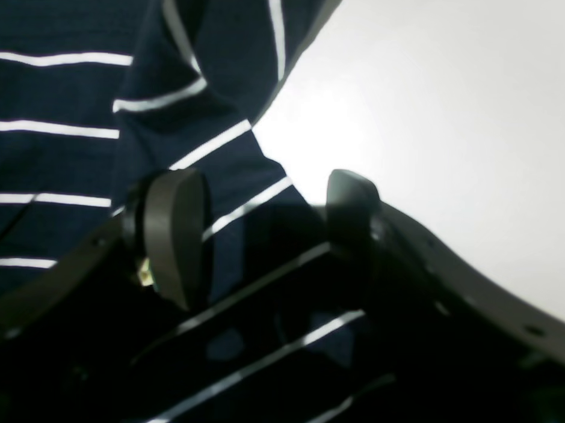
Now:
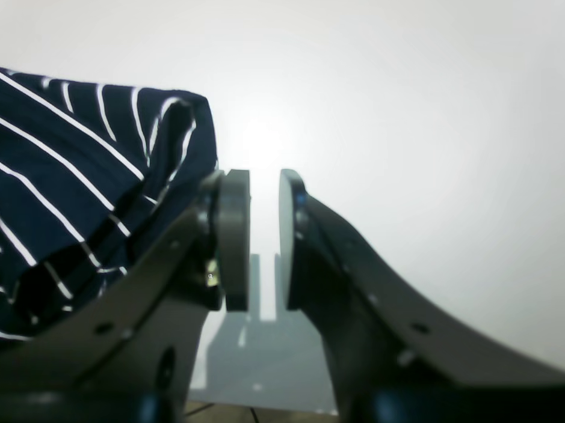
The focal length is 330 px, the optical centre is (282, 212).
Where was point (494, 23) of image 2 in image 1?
out of view
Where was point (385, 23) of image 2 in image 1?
out of view
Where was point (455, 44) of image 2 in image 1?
out of view
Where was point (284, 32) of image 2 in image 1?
out of view
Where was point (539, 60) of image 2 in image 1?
out of view
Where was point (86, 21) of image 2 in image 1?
out of view
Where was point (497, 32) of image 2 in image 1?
out of view
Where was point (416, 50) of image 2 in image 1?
out of view
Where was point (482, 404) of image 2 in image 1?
on the gripper
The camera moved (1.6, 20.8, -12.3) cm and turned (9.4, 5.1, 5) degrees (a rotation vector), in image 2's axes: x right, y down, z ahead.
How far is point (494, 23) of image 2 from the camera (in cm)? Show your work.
Match in image 1: out of view, so can't triangulate
Depth by eye ≈ 21.0 cm
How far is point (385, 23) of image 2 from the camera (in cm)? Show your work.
Match in image 1: out of view, so can't triangulate
Depth by eye ≈ 20.3 cm
